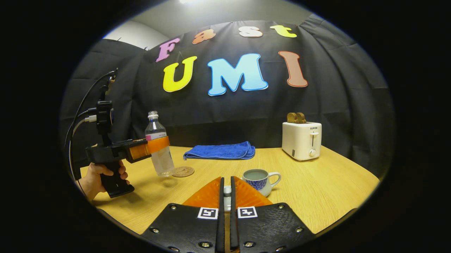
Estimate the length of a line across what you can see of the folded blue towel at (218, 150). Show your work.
True size ~ 34.4 cm
Edge pixels: (188, 150), (255, 150)
Size in the image = 255 - 188 = 67 px
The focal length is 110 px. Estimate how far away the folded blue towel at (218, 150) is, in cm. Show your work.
Distance from the camera = focal length * true size / size in the image = 110 * 34.4 / 67 = 56.5 cm
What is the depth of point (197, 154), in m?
0.531
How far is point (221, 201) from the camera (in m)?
0.082
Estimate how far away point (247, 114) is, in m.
0.614
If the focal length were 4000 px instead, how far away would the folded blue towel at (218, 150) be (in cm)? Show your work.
Distance from the camera = focal length * true size / size in the image = 4000 * 34.4 / 67 = 2053.7 cm
